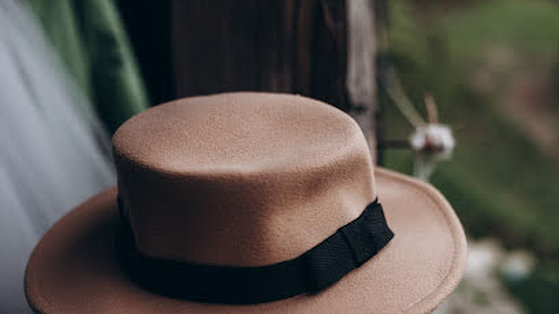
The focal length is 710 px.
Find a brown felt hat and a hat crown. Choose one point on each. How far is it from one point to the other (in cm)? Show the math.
Brown felt hat: at (248, 236), depth ≈ 49.3 cm
Hat crown: at (239, 178), depth ≈ 48.1 cm
Gap in the image plane ≈ 4.1 cm
Depth gap = 49.3 − 48.1 = 1.2 cm
Straight-line distance = √(gap in the image plane² + depth gap²) = √(4.1² + 1.2²) = 4.3 cm
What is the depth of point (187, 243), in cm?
50.2
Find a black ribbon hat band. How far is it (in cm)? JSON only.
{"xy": [258, 279], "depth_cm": 49.7}
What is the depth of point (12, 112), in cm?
65.8
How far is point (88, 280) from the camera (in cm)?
53.6
